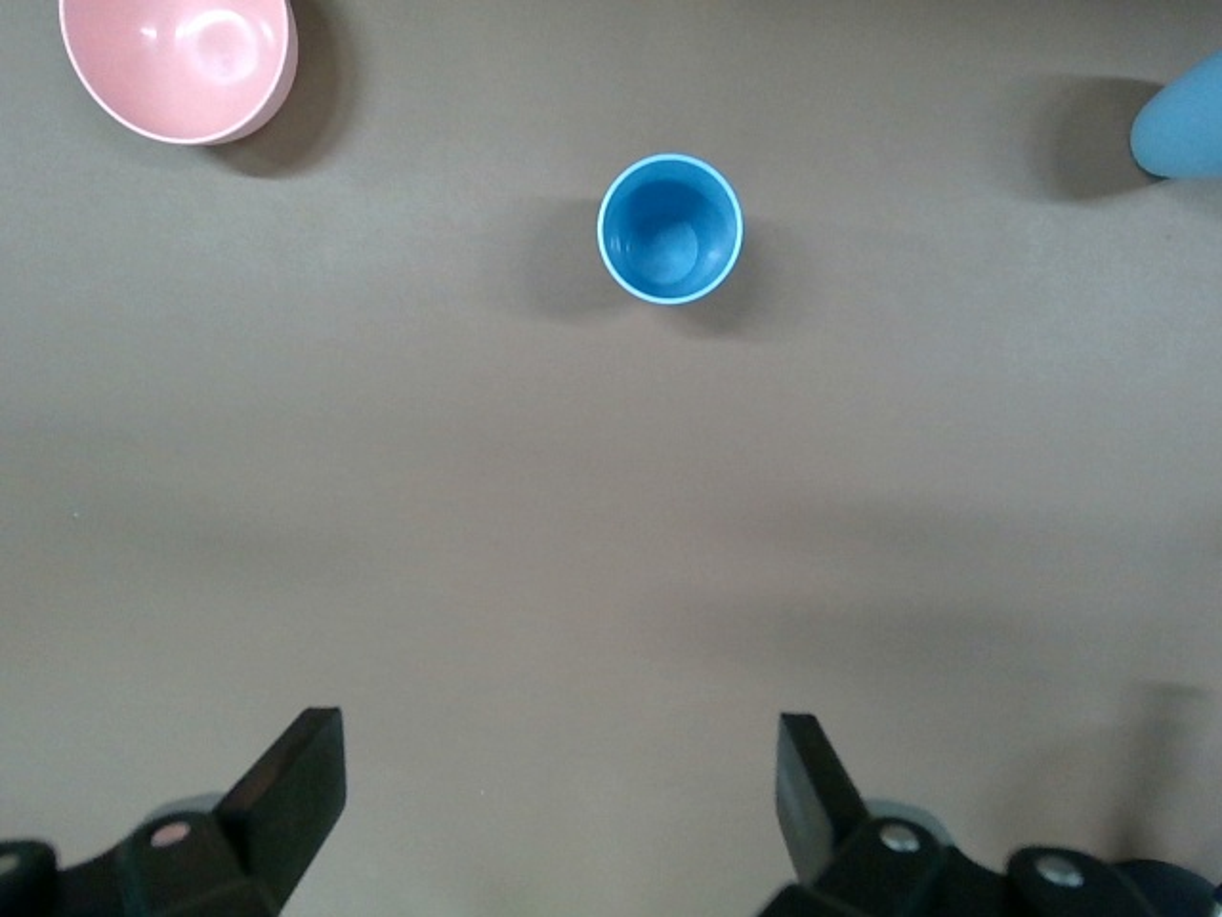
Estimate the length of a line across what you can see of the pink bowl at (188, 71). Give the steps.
Real span ≈ 12.6 cm
Edges: (77, 72), (294, 72)
Span in the image = 294 - 77 = 217 px
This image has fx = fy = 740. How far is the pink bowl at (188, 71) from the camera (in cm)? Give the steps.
Depth = focal length * real span / span in the image = 740 * 12.6 / 217 = 43.0 cm
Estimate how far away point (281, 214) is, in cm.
50.3
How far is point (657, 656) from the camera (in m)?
0.557
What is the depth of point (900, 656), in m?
0.553
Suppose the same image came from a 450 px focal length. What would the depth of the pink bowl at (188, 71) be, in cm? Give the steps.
Depth = focal length * real span / span in the image = 450 * 12.6 / 217 = 26.1 cm
